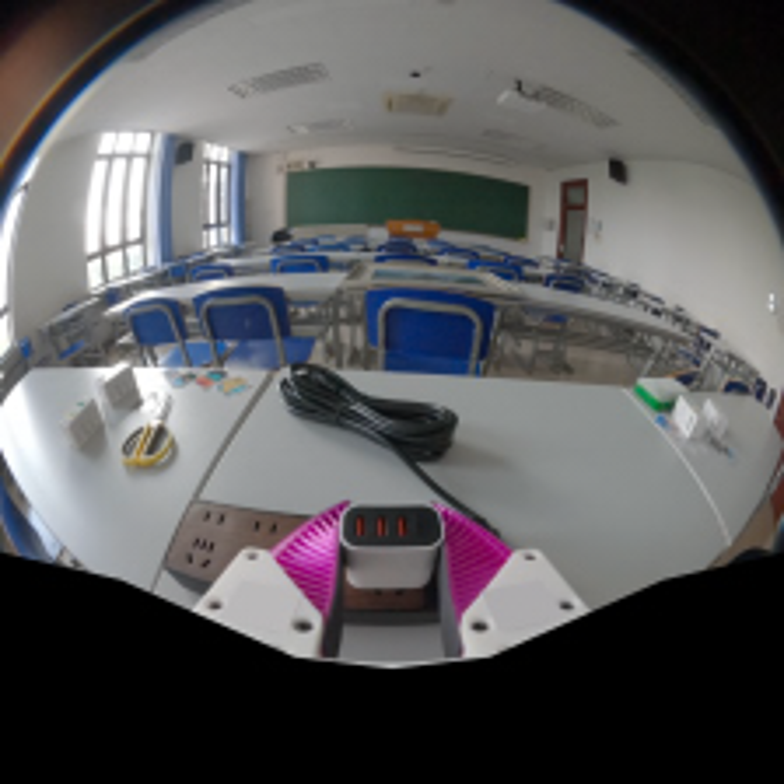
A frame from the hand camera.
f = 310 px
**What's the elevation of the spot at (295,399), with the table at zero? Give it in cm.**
2.6

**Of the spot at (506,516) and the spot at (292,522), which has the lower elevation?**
spot at (506,516)

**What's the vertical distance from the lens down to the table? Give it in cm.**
21.3

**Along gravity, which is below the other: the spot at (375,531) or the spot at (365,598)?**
spot at (365,598)

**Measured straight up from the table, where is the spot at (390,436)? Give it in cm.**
2.7

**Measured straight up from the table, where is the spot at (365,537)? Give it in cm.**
10.9

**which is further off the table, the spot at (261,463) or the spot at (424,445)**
spot at (424,445)

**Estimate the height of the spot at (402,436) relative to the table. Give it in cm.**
3.0

